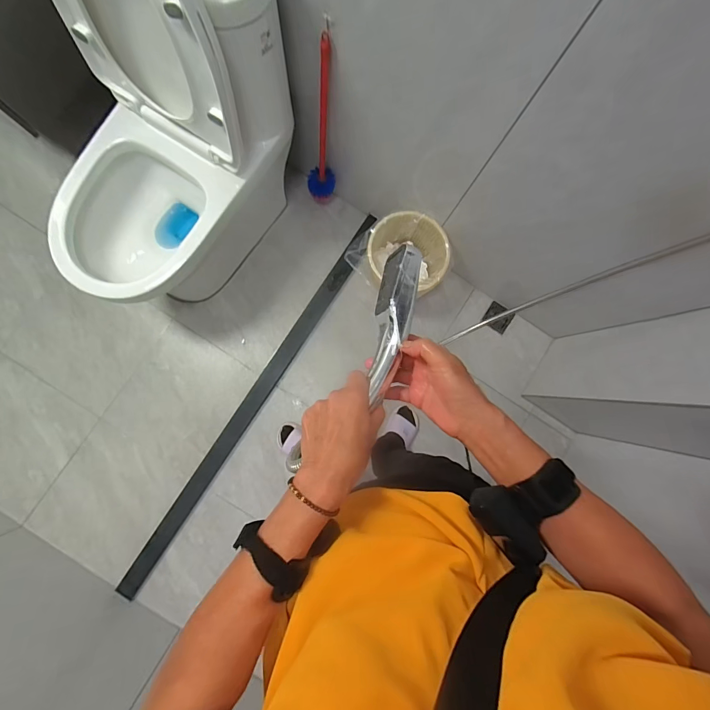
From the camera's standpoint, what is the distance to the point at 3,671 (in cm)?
105.7

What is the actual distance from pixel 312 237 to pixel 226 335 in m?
0.465

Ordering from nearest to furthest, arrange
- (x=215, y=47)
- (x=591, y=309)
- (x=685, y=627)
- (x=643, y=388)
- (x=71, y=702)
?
1. (x=685, y=627)
2. (x=215, y=47)
3. (x=643, y=388)
4. (x=591, y=309)
5. (x=71, y=702)

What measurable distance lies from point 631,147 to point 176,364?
1319 mm

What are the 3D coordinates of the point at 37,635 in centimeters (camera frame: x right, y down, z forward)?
(-99.8, 88.4, 114.3)

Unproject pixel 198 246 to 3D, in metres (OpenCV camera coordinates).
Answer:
(-0.399, -0.278, 0.929)

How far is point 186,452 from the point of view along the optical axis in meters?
1.231

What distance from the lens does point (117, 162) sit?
94.7 centimetres

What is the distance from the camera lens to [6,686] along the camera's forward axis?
1052mm

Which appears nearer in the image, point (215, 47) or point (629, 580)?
point (629, 580)

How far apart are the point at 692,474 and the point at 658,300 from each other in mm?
415

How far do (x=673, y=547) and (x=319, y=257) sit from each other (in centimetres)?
127.2

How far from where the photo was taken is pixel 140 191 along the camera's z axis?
100.8 centimetres

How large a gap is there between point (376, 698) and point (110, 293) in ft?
3.276

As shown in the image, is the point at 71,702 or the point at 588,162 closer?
the point at 588,162

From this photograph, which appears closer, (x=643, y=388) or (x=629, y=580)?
(x=629, y=580)

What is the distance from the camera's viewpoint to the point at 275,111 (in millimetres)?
882

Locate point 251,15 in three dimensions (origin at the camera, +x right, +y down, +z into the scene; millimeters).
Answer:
(-187, -613, 656)

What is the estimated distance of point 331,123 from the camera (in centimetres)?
108.8

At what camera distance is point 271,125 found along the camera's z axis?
0.902m

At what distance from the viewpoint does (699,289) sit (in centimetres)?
76.9

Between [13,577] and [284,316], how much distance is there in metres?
1.158

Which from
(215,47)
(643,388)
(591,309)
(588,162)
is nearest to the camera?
(215,47)
